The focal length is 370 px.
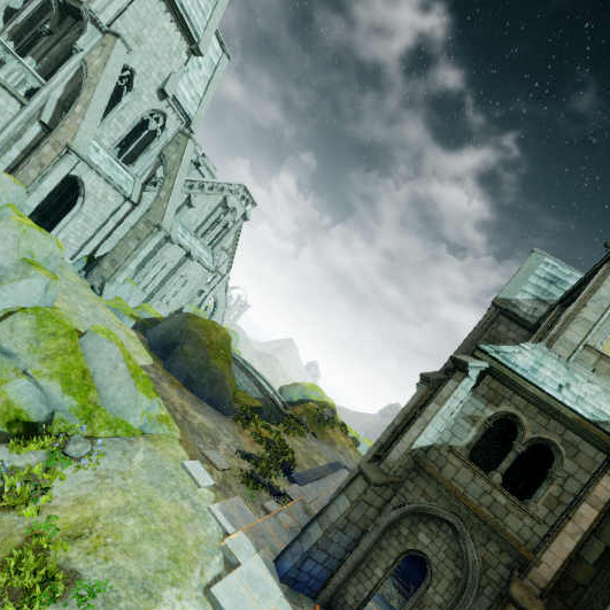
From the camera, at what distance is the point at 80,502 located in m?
7.78

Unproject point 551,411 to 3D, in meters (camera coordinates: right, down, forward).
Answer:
(6.55, 2.86, 10.33)

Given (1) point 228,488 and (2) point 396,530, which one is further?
(1) point 228,488

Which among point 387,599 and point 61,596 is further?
point 387,599

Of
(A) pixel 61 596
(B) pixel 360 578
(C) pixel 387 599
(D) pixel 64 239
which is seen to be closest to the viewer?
(A) pixel 61 596

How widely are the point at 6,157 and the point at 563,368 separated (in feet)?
82.3

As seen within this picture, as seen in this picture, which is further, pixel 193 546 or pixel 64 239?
pixel 64 239

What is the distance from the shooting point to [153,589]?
6781mm

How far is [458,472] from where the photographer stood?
1048 centimetres

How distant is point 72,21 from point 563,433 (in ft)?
96.7

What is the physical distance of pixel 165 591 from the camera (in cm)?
699

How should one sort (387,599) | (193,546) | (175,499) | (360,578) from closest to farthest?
(193,546), (175,499), (360,578), (387,599)

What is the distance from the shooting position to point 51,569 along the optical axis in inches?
241

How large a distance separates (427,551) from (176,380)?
13665 millimetres

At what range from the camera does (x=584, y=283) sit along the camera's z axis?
14281 mm

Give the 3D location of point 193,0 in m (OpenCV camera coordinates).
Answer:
(-6.59, -17.80, 21.01)

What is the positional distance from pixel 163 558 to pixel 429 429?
7.42 m

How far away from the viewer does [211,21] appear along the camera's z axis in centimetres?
2257

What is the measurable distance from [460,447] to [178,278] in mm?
27953

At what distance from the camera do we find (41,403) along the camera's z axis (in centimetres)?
1046

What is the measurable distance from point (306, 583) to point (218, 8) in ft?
98.2

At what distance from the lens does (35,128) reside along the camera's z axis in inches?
694

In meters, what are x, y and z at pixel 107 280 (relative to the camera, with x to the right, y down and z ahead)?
(-12.24, -1.48, 21.83)
